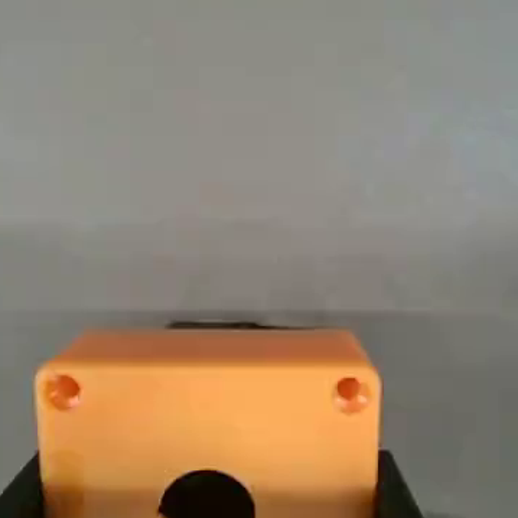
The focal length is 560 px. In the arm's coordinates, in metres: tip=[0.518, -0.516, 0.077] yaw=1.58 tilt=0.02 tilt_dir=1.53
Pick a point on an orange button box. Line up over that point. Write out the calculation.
Orange button box: pixel (208, 465)
Where the gripper would land: (218, 463)
Error right in the image ≈ -0.001 m
Error up in the image ≈ 0.014 m
Image right, in the arm's axes = (cos(yaw), sin(yaw)) = (cos(1.58), sin(1.58)) = (-0.009, 1.000)
Image up, in the arm's axes = (-sin(yaw), cos(yaw)) = (-1.000, -0.009)
Move = error right × image right + error up × image up = -0.001 × (-0.009, 1.000) + 0.014 × (-1.000, -0.009) = (-0.014, -0.001) m
Target = tip + move = (0.518, -0.516) + (-0.014, -0.001) = (0.504, -0.517) m
Length of the move = √((-0.014)² + (-0.001)²) = 0.014 m
Already lined up (within 0.02 m)? 0.014 < 0.02, so yes
